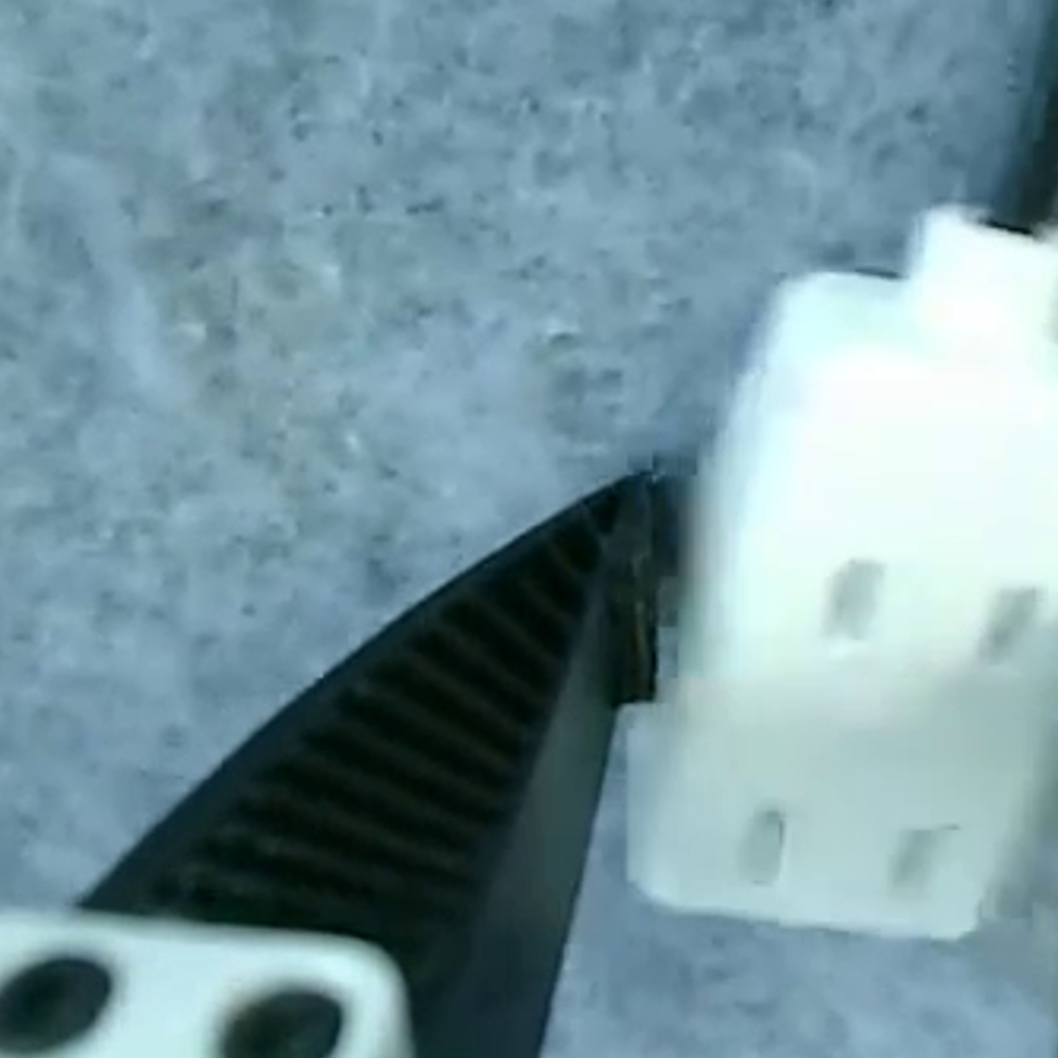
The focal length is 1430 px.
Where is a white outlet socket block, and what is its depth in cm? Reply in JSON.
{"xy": [936, 479], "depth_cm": 9.8}
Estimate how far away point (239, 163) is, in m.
0.10
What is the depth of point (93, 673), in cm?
12.4
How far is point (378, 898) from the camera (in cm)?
8.4
